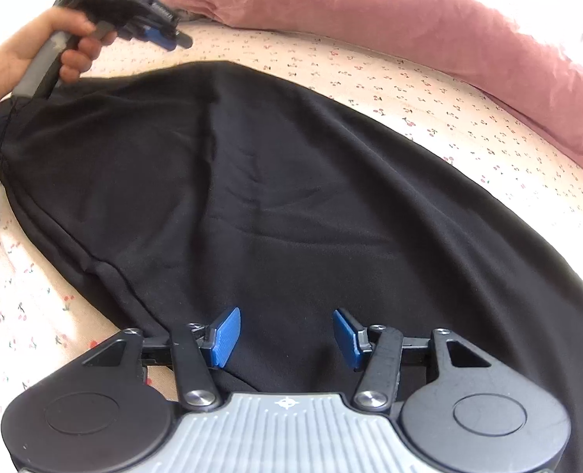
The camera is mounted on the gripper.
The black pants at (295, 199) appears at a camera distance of 21 centimetres.
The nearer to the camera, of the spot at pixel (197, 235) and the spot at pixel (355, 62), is the spot at pixel (197, 235).
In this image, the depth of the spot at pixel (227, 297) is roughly 17 centimetres.
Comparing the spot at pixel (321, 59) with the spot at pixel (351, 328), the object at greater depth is the spot at pixel (321, 59).
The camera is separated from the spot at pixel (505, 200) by 23 centimetres.
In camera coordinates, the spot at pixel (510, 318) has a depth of 16 centimetres.
